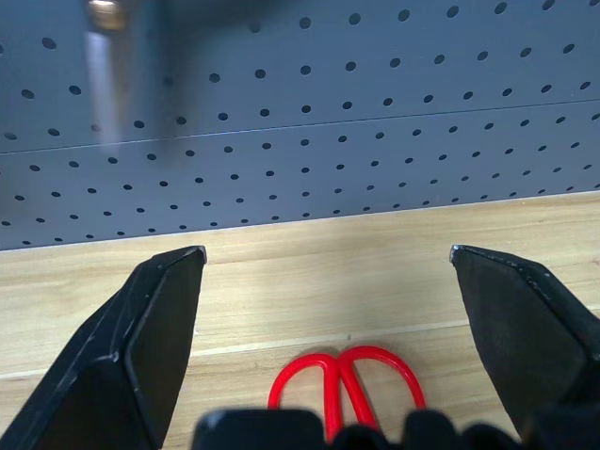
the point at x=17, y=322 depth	25.4 cm
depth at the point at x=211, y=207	27.3 cm
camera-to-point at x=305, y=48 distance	18.5 cm
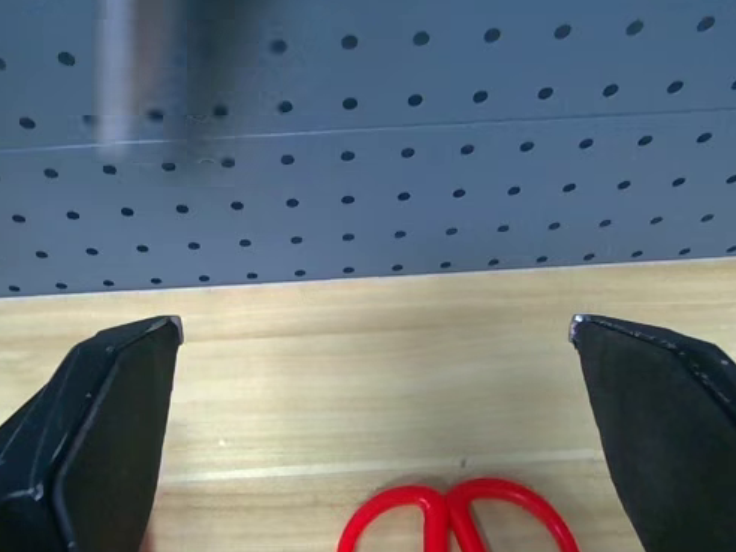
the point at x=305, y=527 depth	22.3 cm
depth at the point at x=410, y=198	25.7 cm
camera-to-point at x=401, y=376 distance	26.3 cm
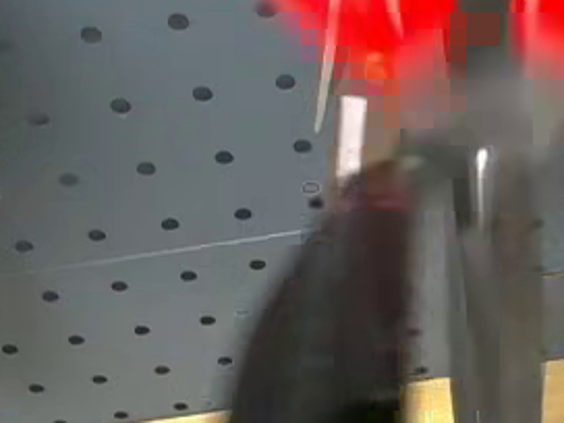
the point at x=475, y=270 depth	11.3 cm
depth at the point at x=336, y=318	7.4 cm
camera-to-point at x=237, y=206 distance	27.5 cm
